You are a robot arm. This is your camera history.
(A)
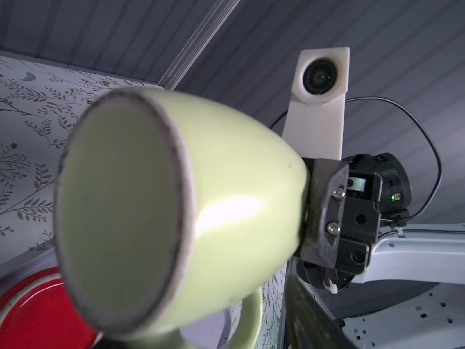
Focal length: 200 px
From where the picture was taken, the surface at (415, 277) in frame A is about 24.6 cm away.
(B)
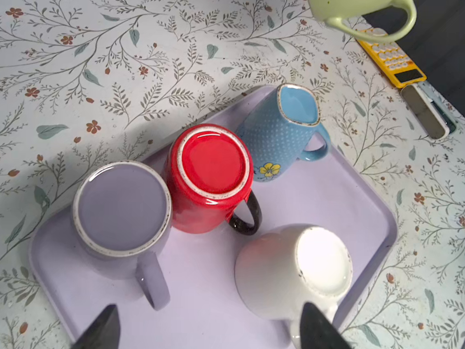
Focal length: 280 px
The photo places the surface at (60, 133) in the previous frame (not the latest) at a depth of 30.4 cm.
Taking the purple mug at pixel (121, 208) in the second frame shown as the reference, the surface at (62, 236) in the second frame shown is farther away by 5.0 cm.
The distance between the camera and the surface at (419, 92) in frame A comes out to 49.5 cm.
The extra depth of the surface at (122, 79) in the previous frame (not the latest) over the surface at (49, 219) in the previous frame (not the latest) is 27.6 cm.
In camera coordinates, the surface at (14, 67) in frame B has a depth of 31.1 cm.
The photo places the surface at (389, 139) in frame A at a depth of 53.5 cm.
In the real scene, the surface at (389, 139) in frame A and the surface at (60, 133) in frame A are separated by 72.9 cm, point to point.
